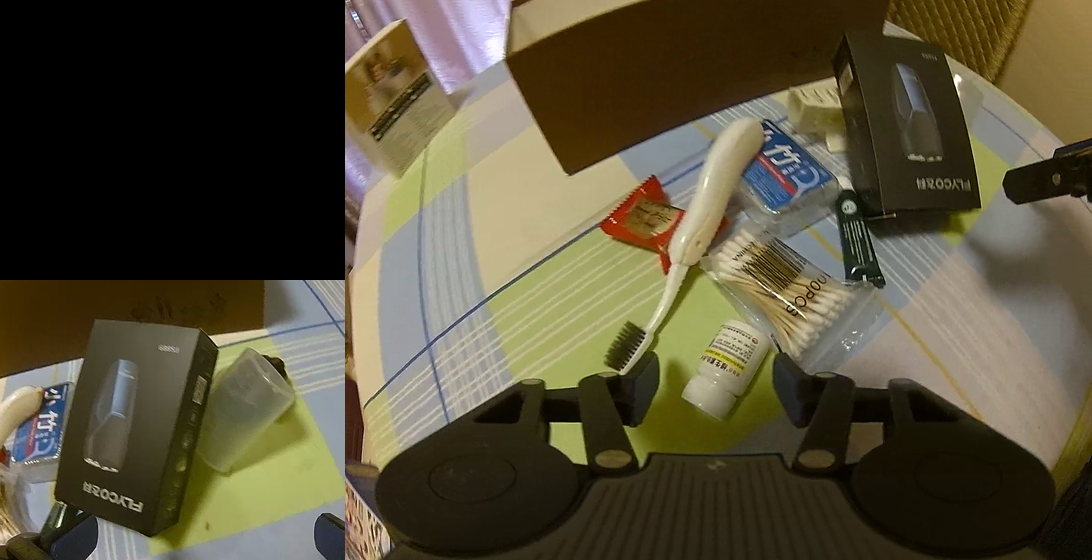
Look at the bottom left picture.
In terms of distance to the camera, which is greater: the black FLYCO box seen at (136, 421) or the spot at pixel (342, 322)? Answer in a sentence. The spot at pixel (342, 322) is farther.
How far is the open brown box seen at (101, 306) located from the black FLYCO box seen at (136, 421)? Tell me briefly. Roughly 14.7 centimeters.
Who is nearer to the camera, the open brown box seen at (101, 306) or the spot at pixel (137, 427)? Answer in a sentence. The spot at pixel (137, 427) is closer.
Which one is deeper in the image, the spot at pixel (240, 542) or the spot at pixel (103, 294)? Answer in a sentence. The spot at pixel (103, 294) is deeper.
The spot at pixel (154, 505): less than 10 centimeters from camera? no
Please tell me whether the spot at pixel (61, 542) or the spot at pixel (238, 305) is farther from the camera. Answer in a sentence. The farther one is the spot at pixel (238, 305).
